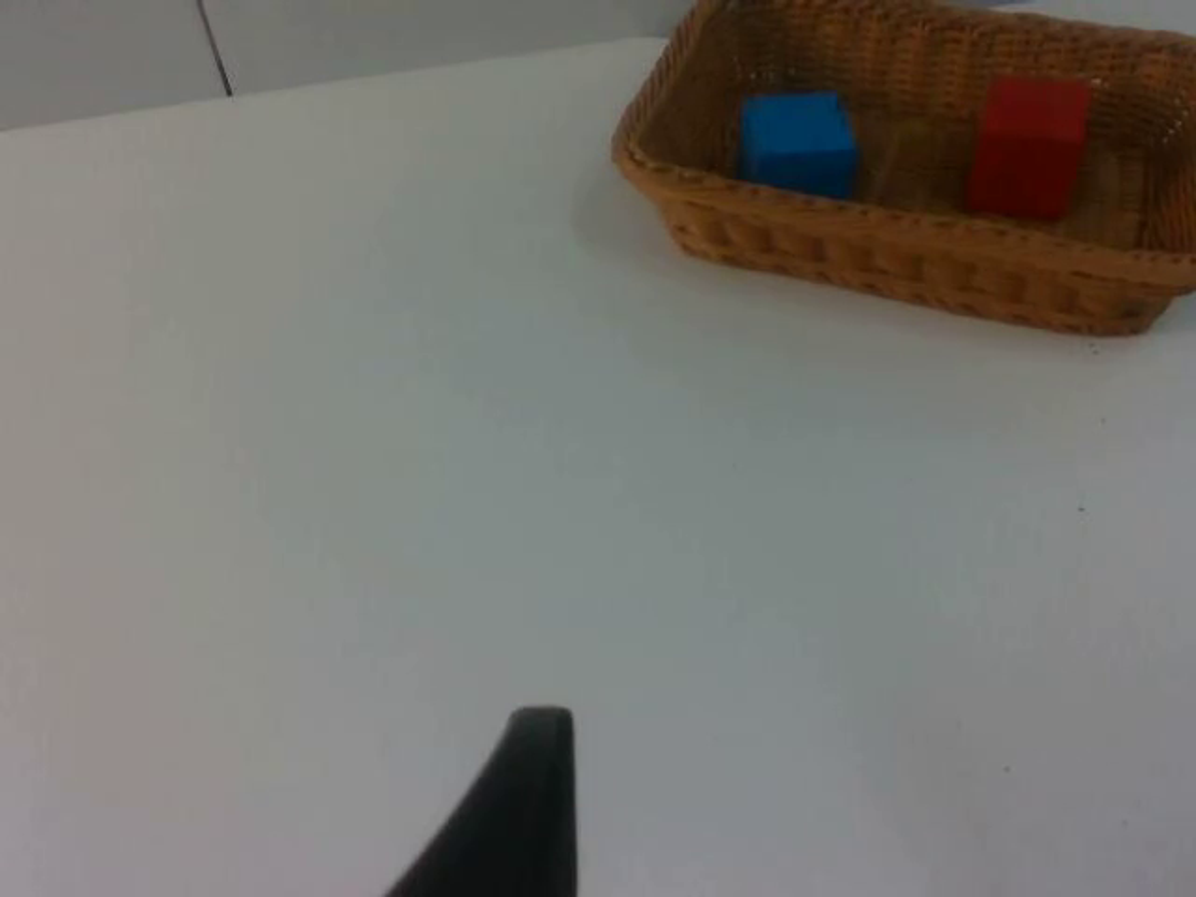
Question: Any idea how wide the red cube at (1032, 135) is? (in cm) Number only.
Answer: 4.9

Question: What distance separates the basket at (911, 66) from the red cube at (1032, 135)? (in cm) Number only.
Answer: 11.4

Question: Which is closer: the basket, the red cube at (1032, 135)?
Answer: red cube

